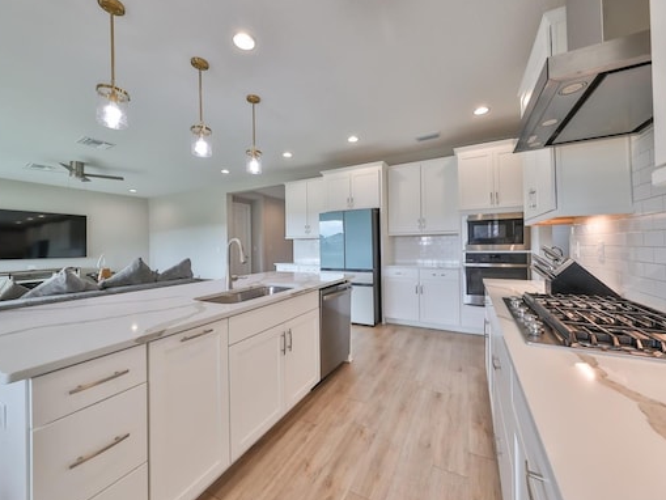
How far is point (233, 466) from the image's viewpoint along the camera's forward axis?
1.55 meters

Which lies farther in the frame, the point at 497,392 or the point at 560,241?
the point at 560,241

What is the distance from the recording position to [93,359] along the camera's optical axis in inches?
35.6

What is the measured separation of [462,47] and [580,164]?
1.13m

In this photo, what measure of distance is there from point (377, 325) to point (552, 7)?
3500 millimetres

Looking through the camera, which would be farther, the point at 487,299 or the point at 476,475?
the point at 487,299

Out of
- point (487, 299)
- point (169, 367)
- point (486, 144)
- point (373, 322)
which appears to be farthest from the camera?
point (373, 322)

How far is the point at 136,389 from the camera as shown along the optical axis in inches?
40.6

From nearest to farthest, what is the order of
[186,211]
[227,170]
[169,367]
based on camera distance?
[169,367] → [227,170] → [186,211]

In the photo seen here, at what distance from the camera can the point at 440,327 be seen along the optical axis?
12.0 ft

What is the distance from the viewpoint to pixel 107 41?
5.78 feet

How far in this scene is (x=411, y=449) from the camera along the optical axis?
1.63 metres

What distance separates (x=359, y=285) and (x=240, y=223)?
4.14 meters

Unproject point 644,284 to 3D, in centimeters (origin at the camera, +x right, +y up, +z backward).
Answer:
(144, -16, -125)

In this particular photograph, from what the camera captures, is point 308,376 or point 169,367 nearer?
point 169,367

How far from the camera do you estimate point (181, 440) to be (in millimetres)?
1184

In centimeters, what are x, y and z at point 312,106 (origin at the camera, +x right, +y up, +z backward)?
(-21, 143, -264)

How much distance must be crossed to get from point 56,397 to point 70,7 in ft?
6.65

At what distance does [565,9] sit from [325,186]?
3.30 m

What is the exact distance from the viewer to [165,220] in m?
7.04

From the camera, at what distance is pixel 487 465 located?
1.49 metres

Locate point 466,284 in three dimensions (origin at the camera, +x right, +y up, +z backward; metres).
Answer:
(1.64, -0.41, -3.35)

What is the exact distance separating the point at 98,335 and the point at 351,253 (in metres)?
3.16
